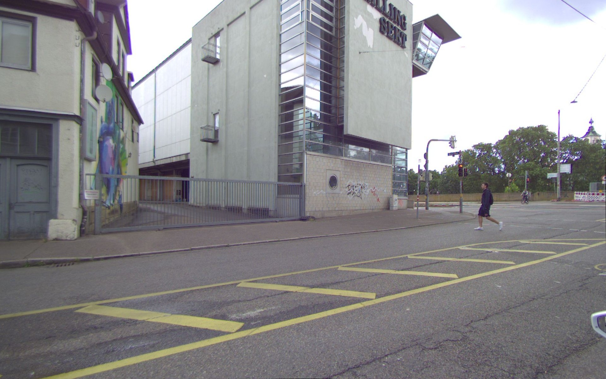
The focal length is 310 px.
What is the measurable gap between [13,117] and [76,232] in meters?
3.60

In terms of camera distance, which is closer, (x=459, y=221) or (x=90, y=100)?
(x=90, y=100)

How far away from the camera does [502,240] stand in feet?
29.6

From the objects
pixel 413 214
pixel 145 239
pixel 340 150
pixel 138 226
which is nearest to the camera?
pixel 145 239

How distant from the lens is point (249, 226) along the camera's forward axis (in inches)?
503

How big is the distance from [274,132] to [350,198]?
6506 millimetres

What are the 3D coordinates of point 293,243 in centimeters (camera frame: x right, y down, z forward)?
(-34, 145, 906)

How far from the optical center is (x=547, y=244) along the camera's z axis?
27.6 ft

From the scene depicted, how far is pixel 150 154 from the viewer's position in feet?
128

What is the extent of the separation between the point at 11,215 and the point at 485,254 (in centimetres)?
1288

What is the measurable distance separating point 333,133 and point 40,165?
14462mm

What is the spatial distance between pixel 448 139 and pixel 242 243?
27.1 meters

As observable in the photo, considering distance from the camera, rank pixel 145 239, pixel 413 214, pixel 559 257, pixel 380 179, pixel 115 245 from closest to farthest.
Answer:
pixel 559 257
pixel 115 245
pixel 145 239
pixel 413 214
pixel 380 179

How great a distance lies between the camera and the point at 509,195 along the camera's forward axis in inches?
1704

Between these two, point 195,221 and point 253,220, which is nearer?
point 195,221

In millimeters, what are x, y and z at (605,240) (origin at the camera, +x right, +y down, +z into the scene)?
(8675, 1349, 8993)

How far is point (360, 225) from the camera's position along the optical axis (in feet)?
45.9

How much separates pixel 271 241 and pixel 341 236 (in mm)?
2440

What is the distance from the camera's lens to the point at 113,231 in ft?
34.8

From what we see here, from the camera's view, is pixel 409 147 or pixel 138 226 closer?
pixel 138 226

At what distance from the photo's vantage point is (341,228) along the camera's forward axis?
42.4 ft

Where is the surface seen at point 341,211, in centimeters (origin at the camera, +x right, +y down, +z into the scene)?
(229, 119, 1995)

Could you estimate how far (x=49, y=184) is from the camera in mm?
9277
